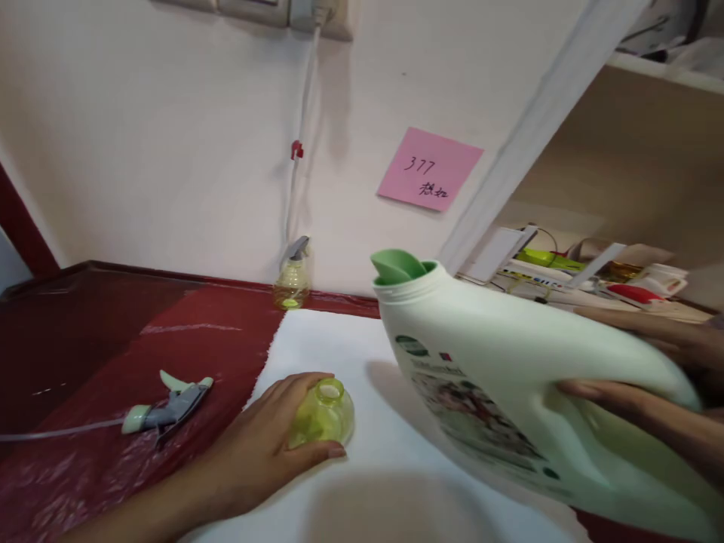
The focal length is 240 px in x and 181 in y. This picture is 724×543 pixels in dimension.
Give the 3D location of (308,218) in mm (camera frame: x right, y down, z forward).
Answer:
(-108, -139, 461)

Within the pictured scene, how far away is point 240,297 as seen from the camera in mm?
489

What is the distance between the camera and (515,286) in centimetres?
67.6

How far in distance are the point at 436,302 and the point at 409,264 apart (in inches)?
1.74

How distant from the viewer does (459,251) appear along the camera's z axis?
1.727 ft

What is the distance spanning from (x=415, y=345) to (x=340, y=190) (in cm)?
37.5

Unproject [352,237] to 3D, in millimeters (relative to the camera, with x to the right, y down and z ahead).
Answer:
(-23, -93, 489)

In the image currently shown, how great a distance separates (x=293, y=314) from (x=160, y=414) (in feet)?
0.840

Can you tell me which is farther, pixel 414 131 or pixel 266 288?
pixel 266 288

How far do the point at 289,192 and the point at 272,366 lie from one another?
38.2 centimetres

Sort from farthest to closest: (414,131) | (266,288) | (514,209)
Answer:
(514,209), (266,288), (414,131)

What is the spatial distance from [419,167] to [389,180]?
0.183 feet

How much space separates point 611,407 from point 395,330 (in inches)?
4.75

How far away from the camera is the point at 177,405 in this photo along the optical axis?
0.258 m

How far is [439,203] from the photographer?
464mm

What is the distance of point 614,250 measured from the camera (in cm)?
64.6

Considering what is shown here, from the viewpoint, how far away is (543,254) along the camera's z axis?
1007 mm

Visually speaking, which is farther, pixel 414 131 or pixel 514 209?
pixel 514 209

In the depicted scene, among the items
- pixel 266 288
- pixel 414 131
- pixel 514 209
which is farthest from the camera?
pixel 514 209

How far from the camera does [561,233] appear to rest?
3.253 ft

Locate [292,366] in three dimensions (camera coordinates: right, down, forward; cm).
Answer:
(-10.8, 19.1, 35.2)

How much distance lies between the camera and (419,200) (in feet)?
1.492
